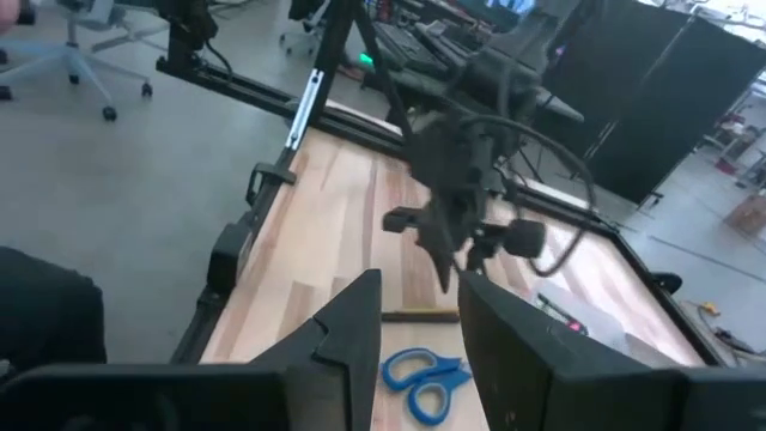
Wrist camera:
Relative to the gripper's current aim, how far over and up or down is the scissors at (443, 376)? 49 millimetres to the right, 233 millimetres down
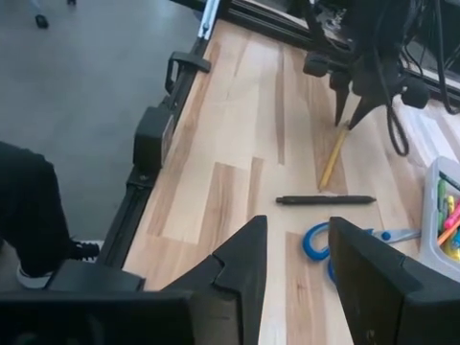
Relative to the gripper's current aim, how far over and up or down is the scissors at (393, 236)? 142 millimetres to the right, 151 millimetres down
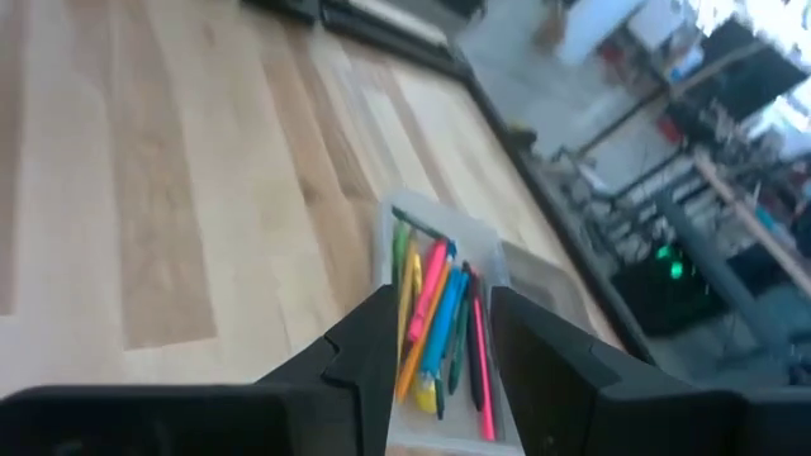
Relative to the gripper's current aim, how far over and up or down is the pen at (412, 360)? 7 millimetres to the left, 128 millimetres down
